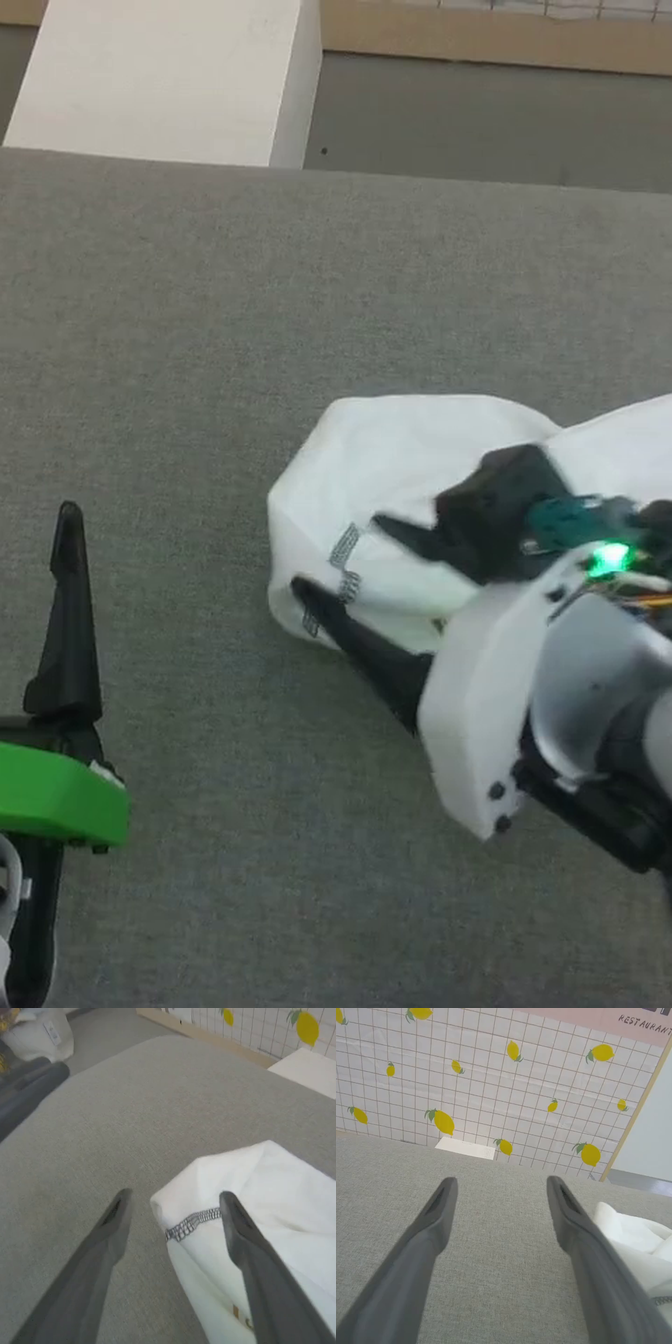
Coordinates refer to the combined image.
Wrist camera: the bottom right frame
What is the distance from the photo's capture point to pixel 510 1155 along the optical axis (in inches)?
36.80

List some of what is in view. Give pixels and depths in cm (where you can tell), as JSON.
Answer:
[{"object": "lemon-patterned tiled wall", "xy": [475, 1078], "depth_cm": 77.9}, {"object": "garment", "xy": [662, 1241]}]

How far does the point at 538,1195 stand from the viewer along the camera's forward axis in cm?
33.1

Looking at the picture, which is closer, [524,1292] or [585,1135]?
[524,1292]

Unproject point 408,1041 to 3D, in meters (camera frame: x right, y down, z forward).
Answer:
(-0.317, -0.449, 0.720)

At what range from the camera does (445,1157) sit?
15.05 inches

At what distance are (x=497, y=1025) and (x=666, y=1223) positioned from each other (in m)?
0.695

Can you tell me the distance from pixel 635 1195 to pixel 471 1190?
0.289 metres

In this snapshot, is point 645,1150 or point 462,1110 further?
point 645,1150

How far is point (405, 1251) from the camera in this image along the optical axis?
6.9 cm

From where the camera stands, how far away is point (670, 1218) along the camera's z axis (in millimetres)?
357

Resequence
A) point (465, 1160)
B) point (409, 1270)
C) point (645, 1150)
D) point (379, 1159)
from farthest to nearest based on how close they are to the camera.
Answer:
point (645, 1150), point (465, 1160), point (379, 1159), point (409, 1270)

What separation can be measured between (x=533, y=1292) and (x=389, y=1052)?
859 millimetres

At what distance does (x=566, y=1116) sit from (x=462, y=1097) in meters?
0.387

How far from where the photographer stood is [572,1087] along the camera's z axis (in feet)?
2.575

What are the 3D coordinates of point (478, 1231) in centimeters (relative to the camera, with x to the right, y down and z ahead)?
(-2.8, 6.0, 25.0)

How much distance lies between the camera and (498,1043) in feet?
2.357

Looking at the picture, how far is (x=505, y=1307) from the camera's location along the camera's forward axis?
0.188 metres
